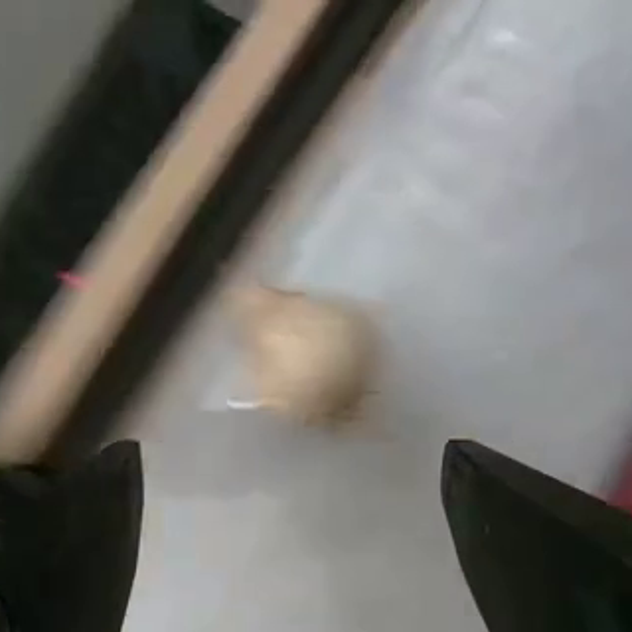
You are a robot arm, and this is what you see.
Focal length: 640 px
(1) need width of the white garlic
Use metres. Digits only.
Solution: 0.041
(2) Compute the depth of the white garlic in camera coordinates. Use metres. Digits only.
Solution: 0.187
